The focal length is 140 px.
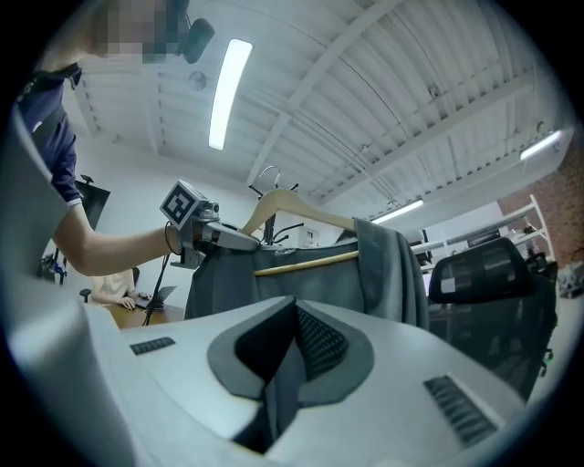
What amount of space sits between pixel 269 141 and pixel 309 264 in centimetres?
175.4

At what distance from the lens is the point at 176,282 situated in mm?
1365

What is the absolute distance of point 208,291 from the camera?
0.222m

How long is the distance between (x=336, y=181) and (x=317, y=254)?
7.821ft

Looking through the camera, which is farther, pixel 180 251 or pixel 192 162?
pixel 192 162

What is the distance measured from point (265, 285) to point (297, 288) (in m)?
0.055

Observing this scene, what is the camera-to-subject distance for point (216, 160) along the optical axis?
194.6 centimetres

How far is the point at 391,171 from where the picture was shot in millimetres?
1874

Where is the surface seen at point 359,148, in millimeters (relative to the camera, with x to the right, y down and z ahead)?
(897, -1148, 1614)

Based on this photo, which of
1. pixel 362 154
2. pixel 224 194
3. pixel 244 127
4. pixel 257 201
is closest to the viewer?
pixel 244 127

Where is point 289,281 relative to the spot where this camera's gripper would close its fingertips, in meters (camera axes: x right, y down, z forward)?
(0.001, 0.025, 0.103)

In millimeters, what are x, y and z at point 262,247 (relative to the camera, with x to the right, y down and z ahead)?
(-56, 28, 245)

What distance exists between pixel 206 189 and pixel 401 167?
3.081 metres

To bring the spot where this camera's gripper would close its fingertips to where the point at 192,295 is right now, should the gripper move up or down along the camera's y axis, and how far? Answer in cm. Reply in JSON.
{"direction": "down", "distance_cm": 7.0}

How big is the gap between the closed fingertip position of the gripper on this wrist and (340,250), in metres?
0.136

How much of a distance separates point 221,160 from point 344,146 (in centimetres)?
189.8

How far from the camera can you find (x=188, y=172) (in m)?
1.785

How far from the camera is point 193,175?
1.827 meters

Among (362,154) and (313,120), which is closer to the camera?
(313,120)

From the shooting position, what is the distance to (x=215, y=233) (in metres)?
0.213

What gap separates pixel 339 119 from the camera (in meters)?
1.300

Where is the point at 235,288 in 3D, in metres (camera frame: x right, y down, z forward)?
(-0.099, 0.097, 0.217)

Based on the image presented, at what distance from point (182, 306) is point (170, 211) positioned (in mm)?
1887

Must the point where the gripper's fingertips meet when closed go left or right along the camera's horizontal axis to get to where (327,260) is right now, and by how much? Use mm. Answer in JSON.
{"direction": "right", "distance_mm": 58}

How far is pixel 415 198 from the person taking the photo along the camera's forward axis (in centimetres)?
232.0

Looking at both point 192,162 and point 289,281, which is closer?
point 289,281

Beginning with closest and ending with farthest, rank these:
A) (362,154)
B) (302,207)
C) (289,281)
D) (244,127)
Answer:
(289,281) < (302,207) < (244,127) < (362,154)
